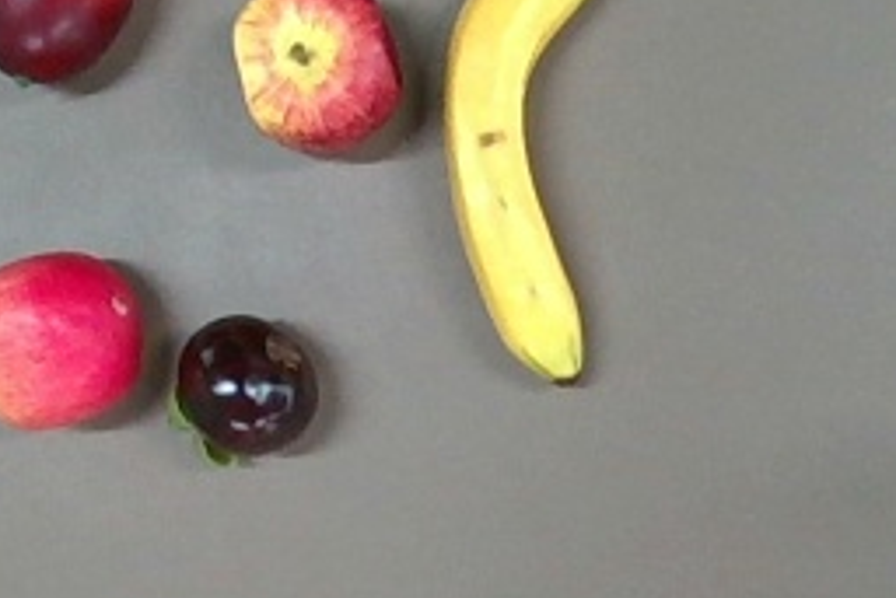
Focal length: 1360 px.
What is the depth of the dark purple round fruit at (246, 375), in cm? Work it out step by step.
Real size ≈ 5.9 cm
Opposite edges: (246, 316), (246, 456)
Size in the image = 456 - 316 = 140 px
Distance = focal length · real size / size in the image = 1360 · 5.9 / 140 = 57.3 cm
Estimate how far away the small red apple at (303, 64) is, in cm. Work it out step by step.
Real size ≈ 6.1 cm
Opposite edges: (243, 77), (394, 47)
Size in the image = √((394 - 243)² + (77 - 47)²) = 154 px
Distance = focal length · real size / size in the image = 1360 · 6.1 / 154 = 53.9 cm
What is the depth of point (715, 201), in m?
0.59
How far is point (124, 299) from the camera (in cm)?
57.6
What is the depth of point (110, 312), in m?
0.57
